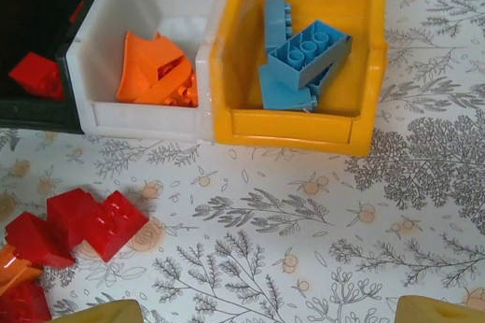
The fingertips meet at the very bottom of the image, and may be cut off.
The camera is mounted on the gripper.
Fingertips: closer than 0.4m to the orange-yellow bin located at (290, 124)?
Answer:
yes
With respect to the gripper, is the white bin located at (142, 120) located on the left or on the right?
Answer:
Should be left.
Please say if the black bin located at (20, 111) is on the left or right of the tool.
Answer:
I'd say left.
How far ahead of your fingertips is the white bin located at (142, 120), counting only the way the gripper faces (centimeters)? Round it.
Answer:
Still 22cm.
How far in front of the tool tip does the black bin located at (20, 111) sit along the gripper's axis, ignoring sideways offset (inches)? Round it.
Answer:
Roughly 10in ahead of the tips.
